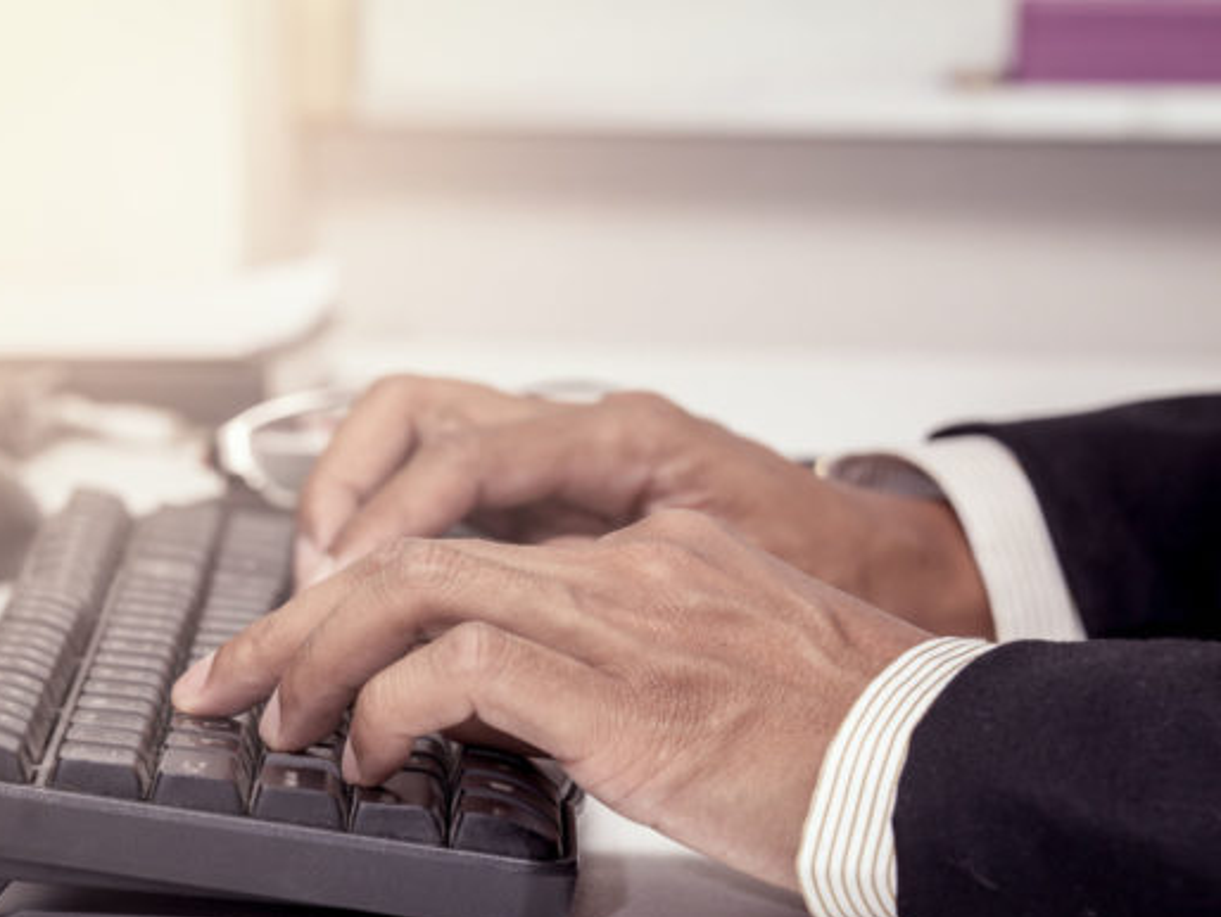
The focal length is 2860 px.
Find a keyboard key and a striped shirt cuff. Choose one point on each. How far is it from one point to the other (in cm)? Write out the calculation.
Keyboard key: at (502, 830), depth ≈ 63.9 cm
Striped shirt cuff: at (870, 797), depth ≈ 63.9 cm
Difference in the image plane ≈ 8.3 cm
Depth difference = 63.9 − 63.9 = 0.0 cm
Distance = √(difference in the image plane² + depth difference²) = √(8.3² + 0.0²) = 8.3 cm
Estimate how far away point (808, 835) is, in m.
0.641
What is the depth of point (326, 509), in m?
0.879
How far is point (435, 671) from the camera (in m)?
0.651
